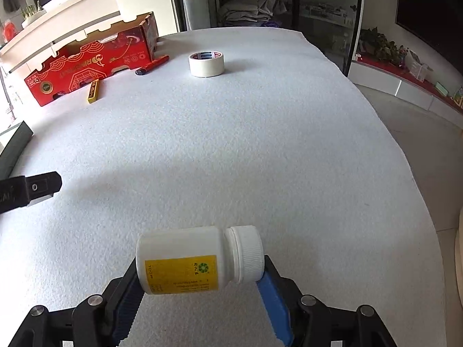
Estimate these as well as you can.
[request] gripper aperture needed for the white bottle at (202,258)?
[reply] About 3 cm.
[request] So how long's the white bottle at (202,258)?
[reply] around 6 cm
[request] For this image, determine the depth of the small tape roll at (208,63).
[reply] Approximately 25 cm.
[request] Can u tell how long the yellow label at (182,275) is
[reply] Looks like 3 cm.
